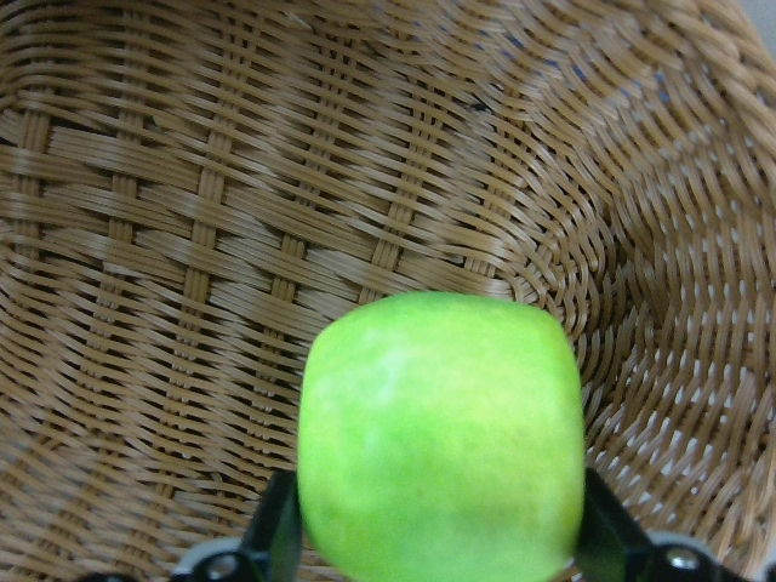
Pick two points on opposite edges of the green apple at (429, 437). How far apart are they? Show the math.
Physical size ≈ 7.2 cm
Edges: (298, 437), (583, 437)
Size in the image = 583 − 298 = 285 px
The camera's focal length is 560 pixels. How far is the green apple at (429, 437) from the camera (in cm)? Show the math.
Depth = focal length × physical size ÷ size in the image = 560 × 7.2 ÷ 285 = 14.1 cm
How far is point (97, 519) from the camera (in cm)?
18.9
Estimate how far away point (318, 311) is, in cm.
20.3
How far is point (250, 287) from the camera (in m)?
0.201
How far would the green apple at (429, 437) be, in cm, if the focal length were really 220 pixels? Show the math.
Depth = focal length × physical size ÷ size in the image = 220 × 7.2 ÷ 285 = 5.6 cm
